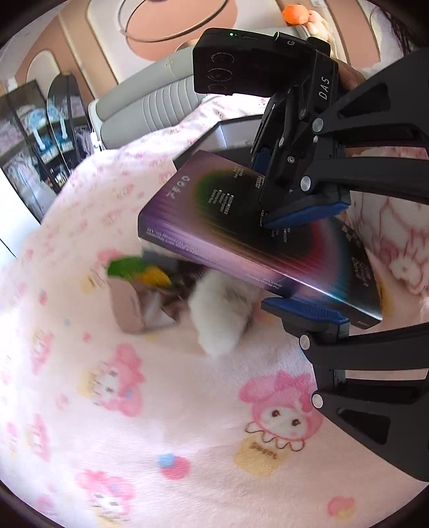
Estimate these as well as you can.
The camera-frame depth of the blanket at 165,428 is eleven centimetres.
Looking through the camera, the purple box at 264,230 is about eleven centimetres away.
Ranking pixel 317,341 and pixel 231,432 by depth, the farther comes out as pixel 231,432.
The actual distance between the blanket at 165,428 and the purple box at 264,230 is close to fifteen centimetres.
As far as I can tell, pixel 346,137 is five centimetres from the camera.
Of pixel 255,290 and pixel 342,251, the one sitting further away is pixel 255,290.
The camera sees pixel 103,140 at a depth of one hundred eight centimetres.
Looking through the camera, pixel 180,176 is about twelve centimetres away.
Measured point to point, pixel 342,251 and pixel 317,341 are nine centimetres apart.
